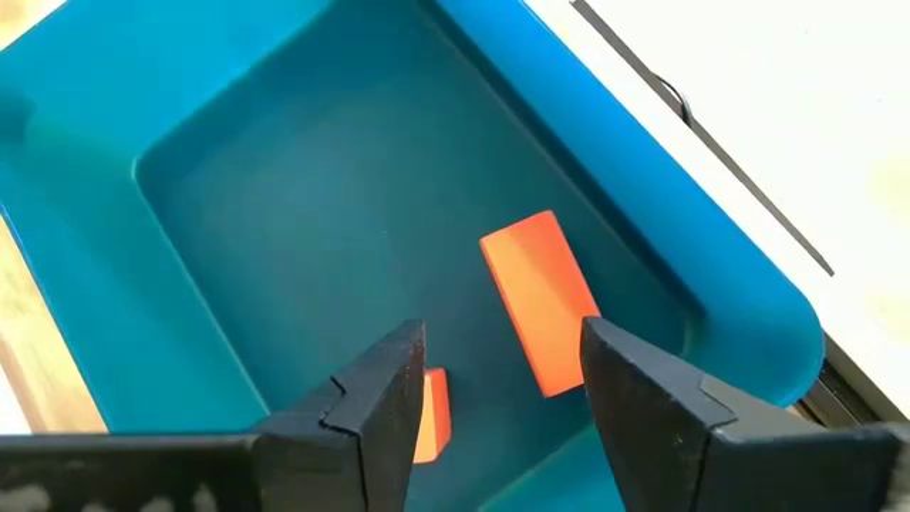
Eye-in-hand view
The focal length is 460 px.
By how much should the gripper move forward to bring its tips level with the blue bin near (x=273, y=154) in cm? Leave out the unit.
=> 13.1
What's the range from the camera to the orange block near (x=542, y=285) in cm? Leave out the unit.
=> 16.2
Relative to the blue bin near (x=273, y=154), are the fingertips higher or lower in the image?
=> lower
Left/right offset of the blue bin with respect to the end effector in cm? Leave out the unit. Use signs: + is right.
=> -10.2
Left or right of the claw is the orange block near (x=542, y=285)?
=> right
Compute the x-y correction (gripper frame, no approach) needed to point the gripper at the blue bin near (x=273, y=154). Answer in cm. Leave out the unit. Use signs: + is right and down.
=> (-10.2, -2.4)
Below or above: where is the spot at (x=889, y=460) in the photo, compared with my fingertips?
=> below
